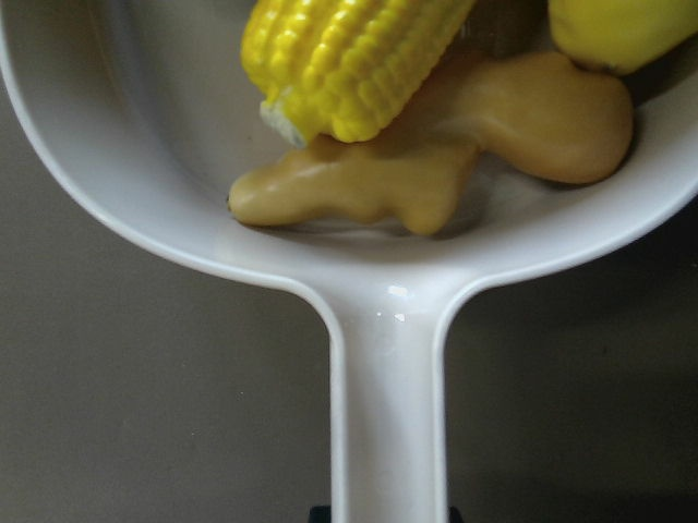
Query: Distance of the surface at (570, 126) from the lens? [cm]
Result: About 15.6cm
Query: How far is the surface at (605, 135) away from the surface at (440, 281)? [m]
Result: About 0.071m
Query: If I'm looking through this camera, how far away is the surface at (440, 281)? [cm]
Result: About 14.3cm
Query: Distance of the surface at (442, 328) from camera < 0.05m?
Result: Nope
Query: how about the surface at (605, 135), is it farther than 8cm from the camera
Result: Yep
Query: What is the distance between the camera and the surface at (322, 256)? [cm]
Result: About 16.5cm
